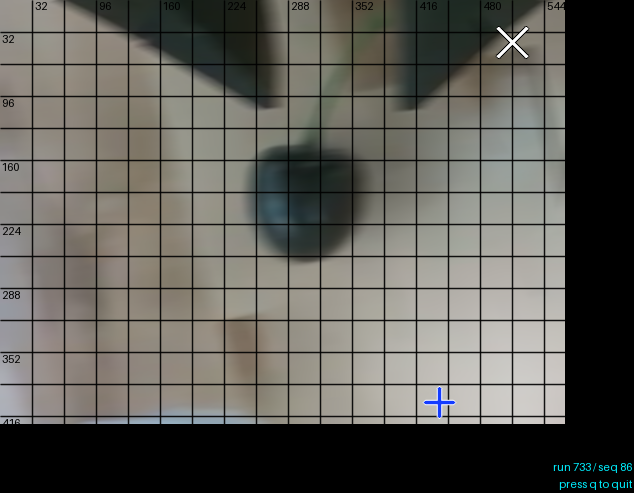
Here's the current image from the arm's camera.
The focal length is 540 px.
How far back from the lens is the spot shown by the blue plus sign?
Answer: approximately 12.6 cm
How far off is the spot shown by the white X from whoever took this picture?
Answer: approximately 11.3 cm
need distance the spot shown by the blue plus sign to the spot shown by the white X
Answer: approximately 8.5 cm
